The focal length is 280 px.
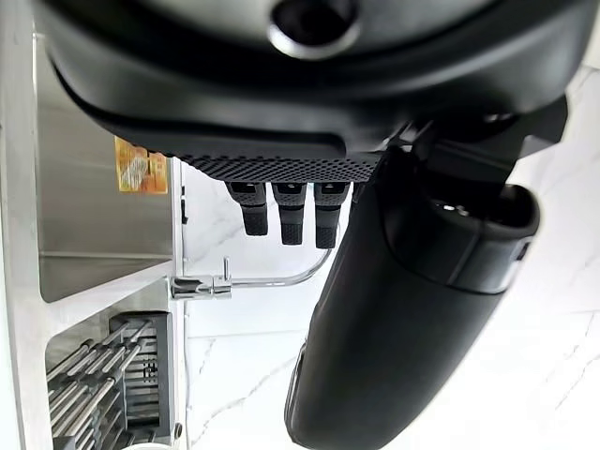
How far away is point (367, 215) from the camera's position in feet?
0.211

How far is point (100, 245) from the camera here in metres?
0.462

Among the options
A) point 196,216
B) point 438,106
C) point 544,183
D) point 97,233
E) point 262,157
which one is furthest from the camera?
point 544,183

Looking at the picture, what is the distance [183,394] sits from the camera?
23.56 inches

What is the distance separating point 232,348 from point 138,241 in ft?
1.004

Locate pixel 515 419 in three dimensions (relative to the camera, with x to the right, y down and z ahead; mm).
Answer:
(556, 504, 787)

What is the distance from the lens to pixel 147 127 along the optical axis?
6.2cm

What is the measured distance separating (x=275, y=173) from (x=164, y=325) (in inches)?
18.09

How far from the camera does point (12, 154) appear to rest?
0.427ft

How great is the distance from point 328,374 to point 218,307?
0.589 meters

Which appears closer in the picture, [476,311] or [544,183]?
[476,311]

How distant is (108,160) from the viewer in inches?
18.34

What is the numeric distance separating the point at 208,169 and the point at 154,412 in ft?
1.713

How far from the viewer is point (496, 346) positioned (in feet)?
2.456

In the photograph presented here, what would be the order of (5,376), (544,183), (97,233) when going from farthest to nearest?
(544,183) → (97,233) → (5,376)

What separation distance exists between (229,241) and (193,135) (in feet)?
1.895

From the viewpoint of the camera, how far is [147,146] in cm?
6.9

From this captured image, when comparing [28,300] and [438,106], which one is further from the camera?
[28,300]

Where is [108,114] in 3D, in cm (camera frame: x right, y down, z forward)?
(-4.2, -2.5, 5.9)

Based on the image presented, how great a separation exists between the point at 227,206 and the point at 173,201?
0.127m

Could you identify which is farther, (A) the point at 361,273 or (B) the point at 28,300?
(B) the point at 28,300

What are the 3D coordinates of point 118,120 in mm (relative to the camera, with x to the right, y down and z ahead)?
(-41, -25, 60)

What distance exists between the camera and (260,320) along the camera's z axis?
64.7cm
